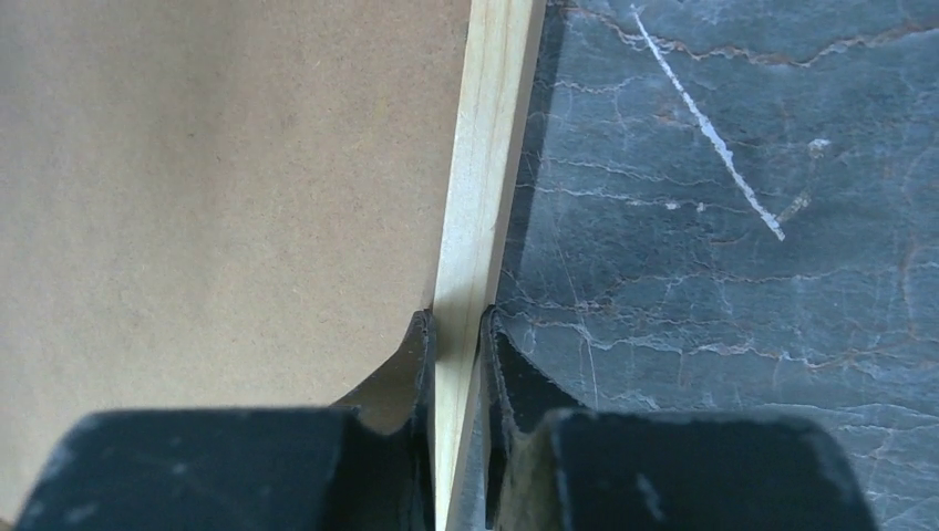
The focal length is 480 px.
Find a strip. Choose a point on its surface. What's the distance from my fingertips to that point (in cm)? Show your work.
Where the fingertips would meet: pixel (461, 321), depth ≈ 15.0 cm
Strip: pixel (494, 50), depth ≈ 12.5 cm
Forward = object depth − fingertip depth = 12.5 − 15.0 = -2.5 cm
Right of the fingertips ≈ 0.9 cm
Down from the fingertips ≈ -7.4 cm
Straight-line distance = √(forward² + right² + down²) = √((-2.5)² + 0.9² + (-7.4)²) = 7.9 cm
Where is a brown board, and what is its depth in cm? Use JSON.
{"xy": [226, 129], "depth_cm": 15.9}
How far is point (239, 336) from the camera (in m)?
0.187
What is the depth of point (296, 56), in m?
0.143
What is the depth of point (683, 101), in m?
0.120
